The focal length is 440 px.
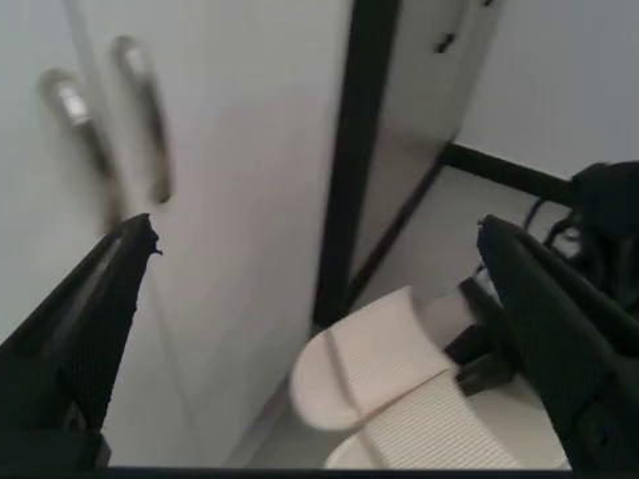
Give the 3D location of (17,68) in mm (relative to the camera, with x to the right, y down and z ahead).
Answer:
(-120, -68, 161)

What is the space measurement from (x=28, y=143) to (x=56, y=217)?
0.035 m

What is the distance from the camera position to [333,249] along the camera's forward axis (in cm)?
67.6

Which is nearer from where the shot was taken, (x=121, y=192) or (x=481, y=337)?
(x=121, y=192)

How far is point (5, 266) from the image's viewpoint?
0.547ft

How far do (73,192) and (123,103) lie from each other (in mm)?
51

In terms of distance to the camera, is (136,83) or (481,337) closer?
(136,83)

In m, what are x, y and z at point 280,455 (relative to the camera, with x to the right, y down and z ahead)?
(-0.059, 0.318, 0.623)

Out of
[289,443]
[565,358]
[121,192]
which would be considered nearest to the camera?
[565,358]

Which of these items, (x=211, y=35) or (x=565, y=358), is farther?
(x=211, y=35)

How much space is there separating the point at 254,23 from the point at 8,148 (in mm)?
186

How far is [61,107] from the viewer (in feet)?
0.576

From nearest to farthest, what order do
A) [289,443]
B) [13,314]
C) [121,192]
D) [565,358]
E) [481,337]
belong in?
[565,358], [13,314], [121,192], [481,337], [289,443]

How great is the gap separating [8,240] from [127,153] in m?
0.071

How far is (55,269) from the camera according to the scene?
189 mm

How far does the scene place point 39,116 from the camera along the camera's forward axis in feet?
0.550

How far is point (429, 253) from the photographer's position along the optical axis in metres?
1.161

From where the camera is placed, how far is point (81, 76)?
0.181m

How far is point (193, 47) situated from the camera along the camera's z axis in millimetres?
240

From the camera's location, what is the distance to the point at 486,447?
32.8 cm

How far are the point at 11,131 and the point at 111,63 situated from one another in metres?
0.058

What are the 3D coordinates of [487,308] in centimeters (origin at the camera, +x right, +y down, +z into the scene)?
(13.0, 5.3, 34.5)

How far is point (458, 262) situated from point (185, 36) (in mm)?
1038
